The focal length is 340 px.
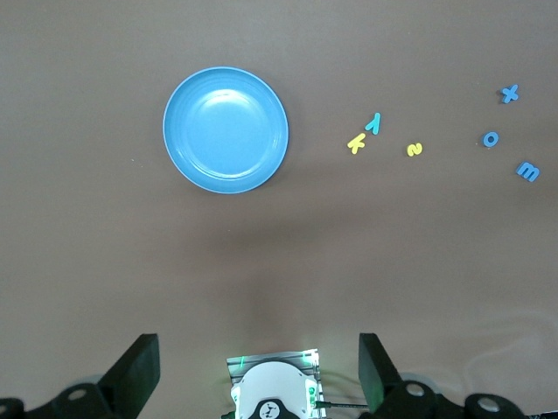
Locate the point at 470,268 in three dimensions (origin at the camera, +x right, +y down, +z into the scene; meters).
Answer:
(0.373, 0.116, 0.650)

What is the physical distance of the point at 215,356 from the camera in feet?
2.305

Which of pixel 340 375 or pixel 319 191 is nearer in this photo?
pixel 319 191

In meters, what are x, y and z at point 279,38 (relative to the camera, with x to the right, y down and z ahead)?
(0.001, -0.262, 0.518)

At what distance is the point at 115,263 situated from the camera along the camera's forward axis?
63.0cm

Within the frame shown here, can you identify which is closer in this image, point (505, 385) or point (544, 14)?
point (544, 14)

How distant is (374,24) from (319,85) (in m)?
0.120

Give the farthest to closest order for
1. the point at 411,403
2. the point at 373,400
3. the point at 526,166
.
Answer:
the point at 526,166 → the point at 373,400 → the point at 411,403

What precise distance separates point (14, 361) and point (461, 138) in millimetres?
967

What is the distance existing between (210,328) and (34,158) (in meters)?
0.438

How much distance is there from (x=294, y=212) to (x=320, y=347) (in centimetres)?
30.3

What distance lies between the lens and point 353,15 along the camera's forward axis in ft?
1.671

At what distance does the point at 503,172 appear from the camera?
0.592 meters

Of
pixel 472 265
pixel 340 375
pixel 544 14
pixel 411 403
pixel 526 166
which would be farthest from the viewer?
pixel 340 375

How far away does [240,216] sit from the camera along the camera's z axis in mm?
606

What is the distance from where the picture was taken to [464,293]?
2.187ft

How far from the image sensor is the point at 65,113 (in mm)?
545

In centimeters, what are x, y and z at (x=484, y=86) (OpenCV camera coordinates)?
(33.5, -20.1, 54.6)

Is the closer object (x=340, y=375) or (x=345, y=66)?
(x=345, y=66)

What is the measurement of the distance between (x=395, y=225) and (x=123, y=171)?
0.489 metres

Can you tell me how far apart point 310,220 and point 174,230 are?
0.247m

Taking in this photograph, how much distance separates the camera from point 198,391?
28.85 inches

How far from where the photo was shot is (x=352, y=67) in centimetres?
53.3
